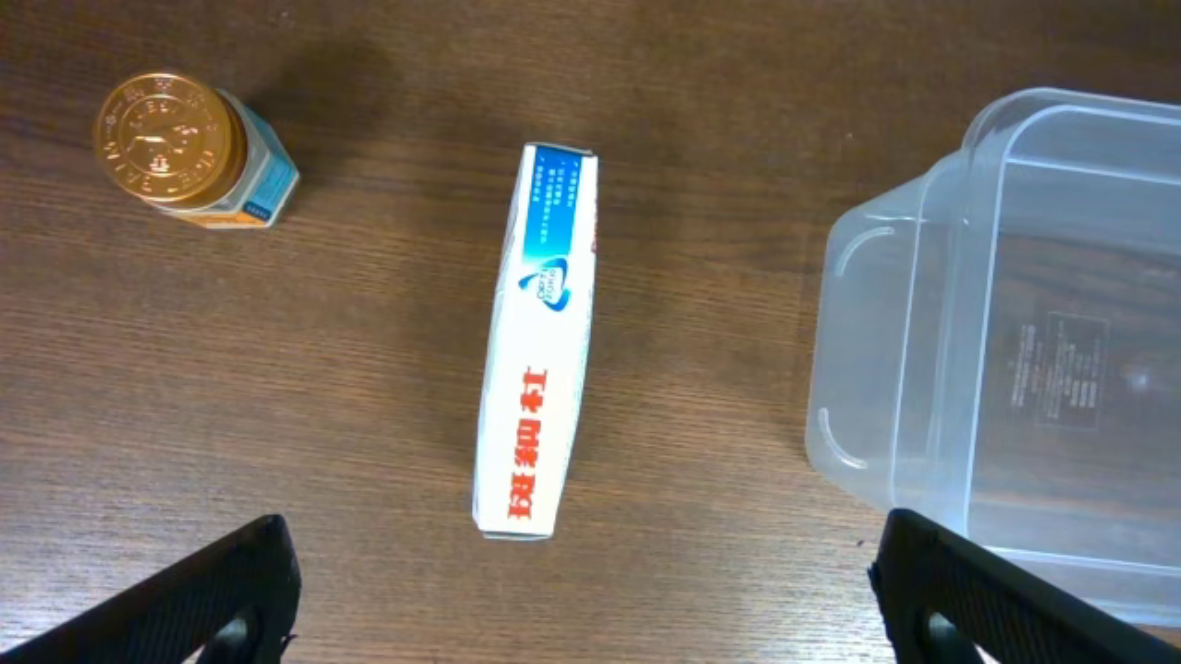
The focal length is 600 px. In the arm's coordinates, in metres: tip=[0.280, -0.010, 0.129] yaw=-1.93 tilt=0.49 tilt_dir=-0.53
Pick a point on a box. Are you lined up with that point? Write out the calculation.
Box: at (539, 338)
Going straight down, the gripper lands at: (562, 449)
Gap right in the picture: about -0.008 m
Gap up in the picture: about 0.035 m
Picture right, in the arm's axes = (cos(yaw), sin(yaw)) = (cos(-1.93), sin(-1.93)) = (-0.352, -0.936)
Picture up, in the arm's axes = (-sin(yaw), cos(yaw)) = (0.936, -0.352)
Move = gap right * picture right + gap up * picture up = -0.008 * (-0.352, -0.936) + 0.035 * (0.936, -0.352) = (0.036, -0.005) m
New position = tip + move = (0.280, -0.010) + (0.036, -0.005) = (0.316, -0.015) m
Distance to move = sqrt(0.036^2 + (-0.005)^2) = 0.036 m
Lined up (within 0.02 m)? 0.036 >= 0.02, so no
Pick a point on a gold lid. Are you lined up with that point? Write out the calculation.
Gold lid: at (170, 135)
Going straight down, the gripper lands at: (562, 449)
Gap right in the picture: about -0.115 m
Gap up in the picture: about 0.093 m
Picture right, in the arm's axes = (cos(yaw), sin(yaw)) = (cos(-1.93), sin(-1.93)) = (-0.352, -0.936)
Picture up, in the arm's axes = (-sin(yaw), cos(yaw)) = (0.936, -0.352)
Move = gap right * picture right + gap up * picture up = -0.115 * (-0.352, -0.936) + 0.093 * (0.936, -0.352) = (0.128, 0.075) m
New position = tip + move = (0.280, -0.010) + (0.128, 0.075) = (0.408, 0.065) m
Distance to move = sqrt(0.128^2 + 0.075^2) = 0.148 m
Lined up (within 0.02 m)? 0.148 >= 0.02, so no
